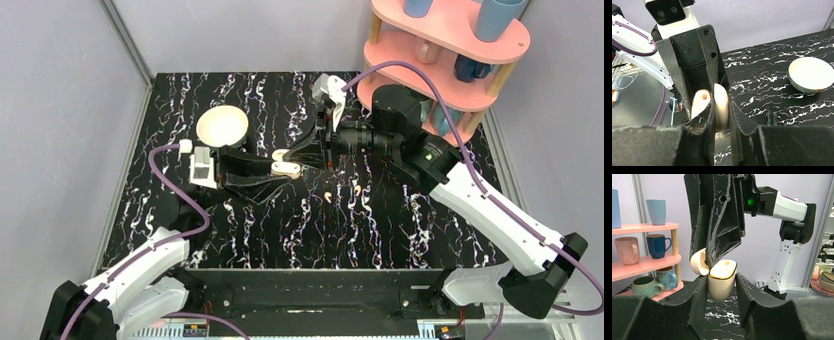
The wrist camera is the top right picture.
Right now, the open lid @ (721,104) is 1.4 centimetres from the gripper tips.
